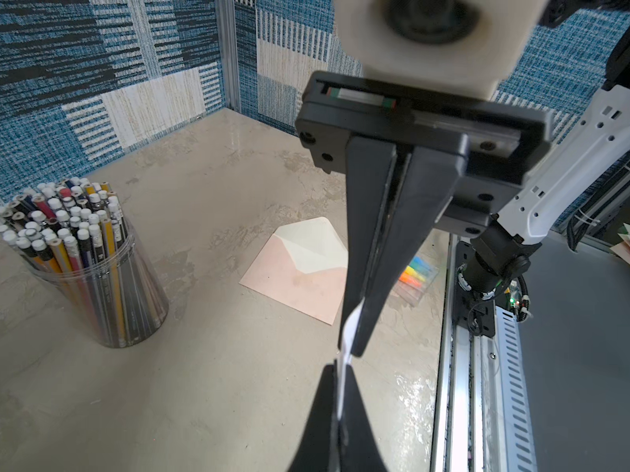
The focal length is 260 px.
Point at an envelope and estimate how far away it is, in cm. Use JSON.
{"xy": [297, 271], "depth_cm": 45.9}
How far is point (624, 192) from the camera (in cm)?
59.0
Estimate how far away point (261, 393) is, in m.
0.328
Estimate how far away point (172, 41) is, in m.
0.611
